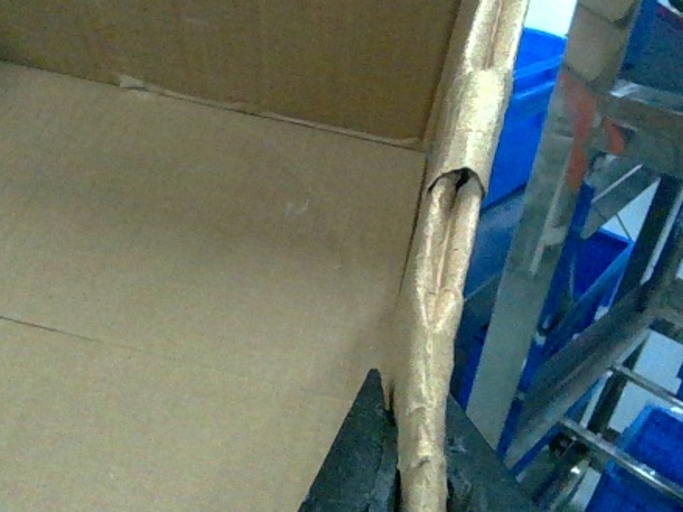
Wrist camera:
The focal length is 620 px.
Q1. Tell me the distance from the camera to the point at x=336, y=133. Give it in inches. Round it. Digits only.
A1. 13

Q2. What is the depth value of the point at x=405, y=56? Give it in inches. Round it. Digits only.
A2. 11

Q3. What's the spatial distance between the point at x=156, y=455 and the point at x=422, y=263? Give it in inches. Round it. Digits only.
A3. 8

Q4. Is the point at x=458, y=480 less than 3.7 inches away from where the picture was taken?
A4. Yes.

